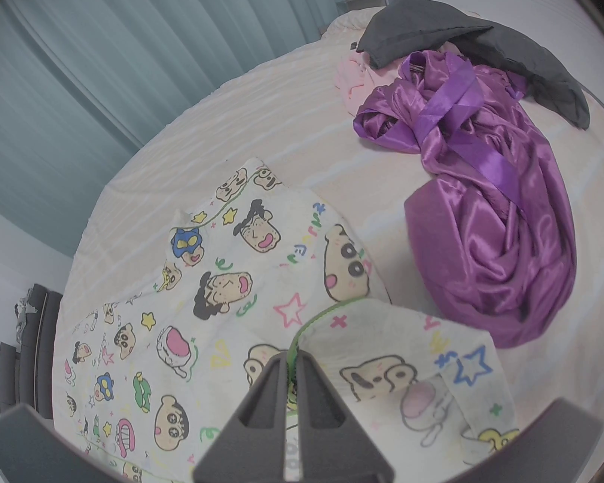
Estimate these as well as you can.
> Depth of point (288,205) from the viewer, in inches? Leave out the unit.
6.4
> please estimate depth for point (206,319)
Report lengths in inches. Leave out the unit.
6.0
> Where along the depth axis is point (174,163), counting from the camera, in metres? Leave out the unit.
0.392
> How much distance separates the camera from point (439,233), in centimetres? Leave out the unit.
10.2
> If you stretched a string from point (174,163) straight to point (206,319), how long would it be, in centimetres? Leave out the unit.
41.5
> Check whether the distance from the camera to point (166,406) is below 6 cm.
No
